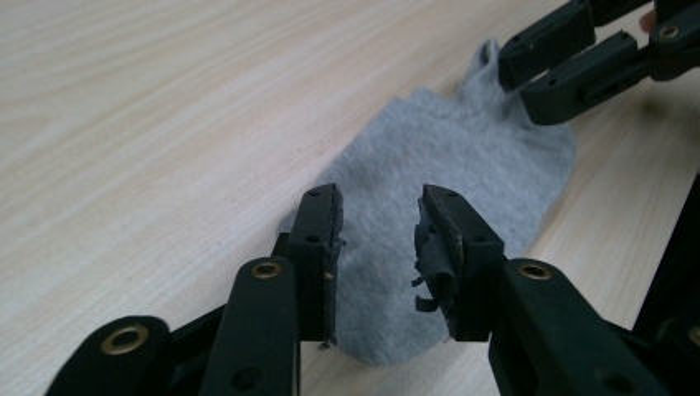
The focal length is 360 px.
The distance from the camera to the spot at column 479, row 297 is 7.3 cm.
The camera sees the spot at column 185, row 249 at a depth of 13.6 cm.
In the real scene, the spot at column 479, row 297 and the spot at column 30, row 278 are separated by 14.7 cm, point to point.
The distance from the camera to the spot at column 560, row 233 is 16.4 cm.
The Euclidean distance from the spot at column 560, row 233 to the spot at column 185, row 22 measures 22.6 cm.
As the crow flies, the spot at column 185, row 249 to the spot at column 629, row 18 is 35.0 cm.
The estimated depth of the spot at column 636, row 61 from the camera is 13.4 cm.
